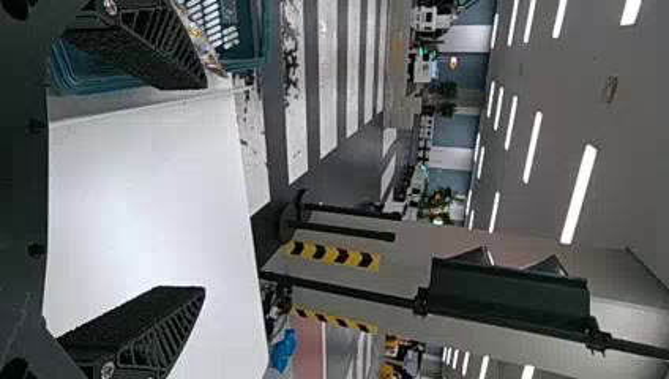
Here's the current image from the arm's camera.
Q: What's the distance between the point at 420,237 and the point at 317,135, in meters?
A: Around 1.357m.
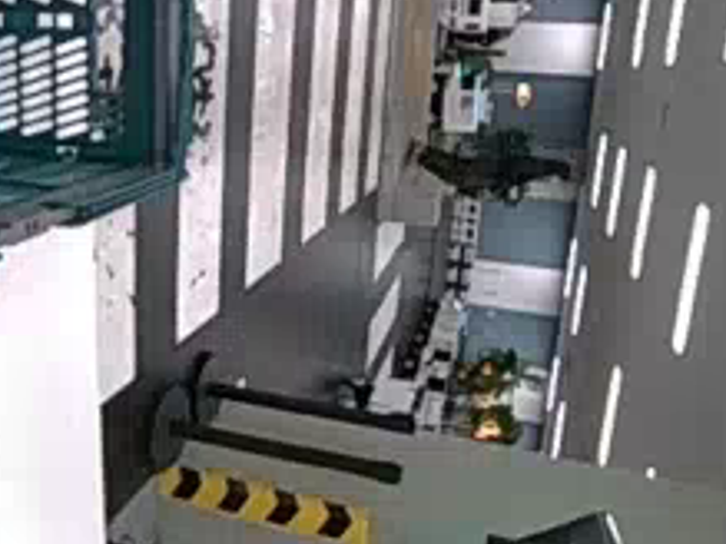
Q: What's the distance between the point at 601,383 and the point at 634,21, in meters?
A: Around 5.199m.
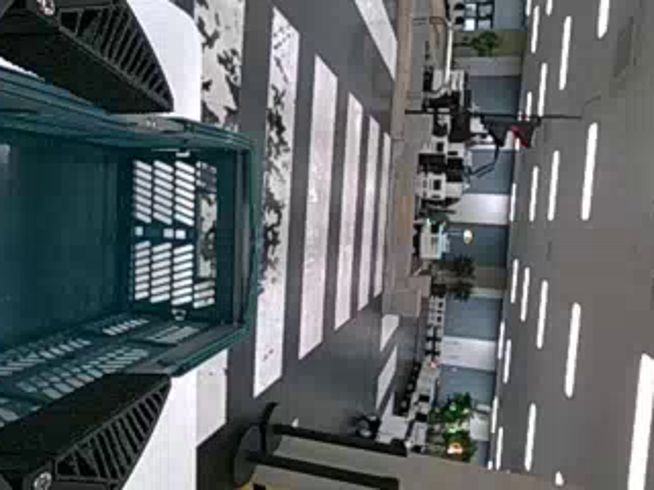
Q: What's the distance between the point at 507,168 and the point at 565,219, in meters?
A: Around 7.538m.
